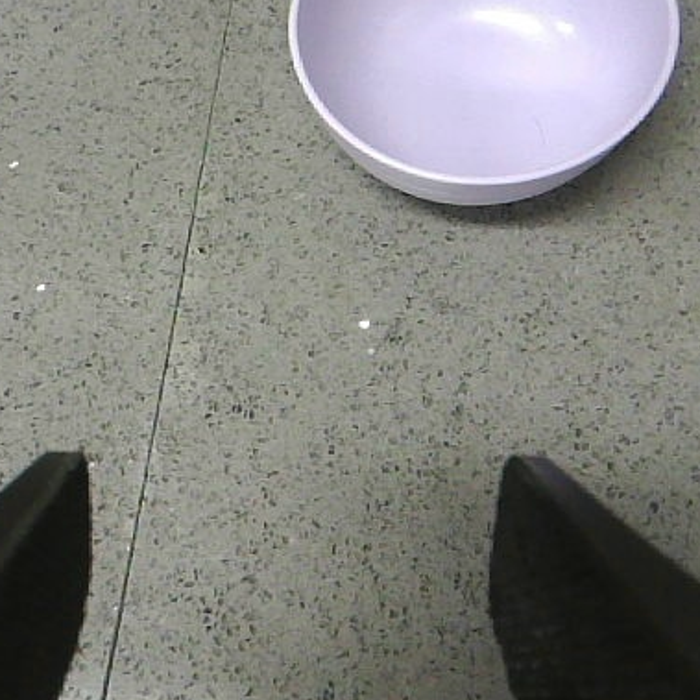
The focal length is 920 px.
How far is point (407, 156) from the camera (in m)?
0.356
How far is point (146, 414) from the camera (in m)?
0.342
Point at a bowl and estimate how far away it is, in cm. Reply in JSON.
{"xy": [486, 24], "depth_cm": 37.6}
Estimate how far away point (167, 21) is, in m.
0.411
